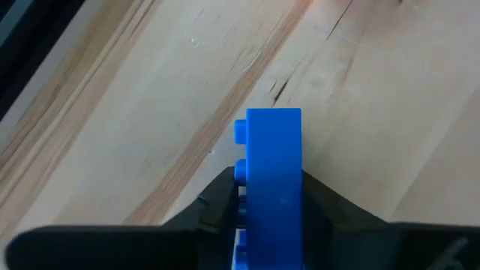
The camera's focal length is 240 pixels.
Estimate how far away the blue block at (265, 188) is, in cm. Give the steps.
Physical size ≈ 1.9 cm
Edge pixels: (246, 189), (301, 188)
Size in pixels = sqrt((301 - 246)^2 + (189 - 188)^2) = 55 px
Distance from the camera = focal length * physical size / size in pixels = 240 * 1.9 / 55 = 8.3 cm
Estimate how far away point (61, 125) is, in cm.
11.8
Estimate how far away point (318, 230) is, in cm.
6.8
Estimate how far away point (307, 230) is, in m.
0.077
